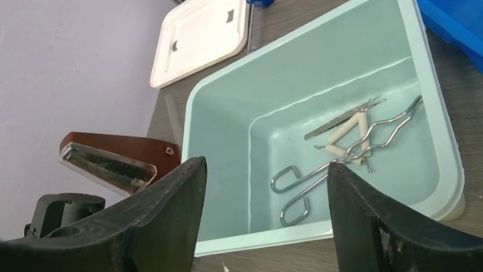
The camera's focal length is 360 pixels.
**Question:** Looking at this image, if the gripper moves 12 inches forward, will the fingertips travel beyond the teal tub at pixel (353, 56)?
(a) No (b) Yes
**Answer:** b

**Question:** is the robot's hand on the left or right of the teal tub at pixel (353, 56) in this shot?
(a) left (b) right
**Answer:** a

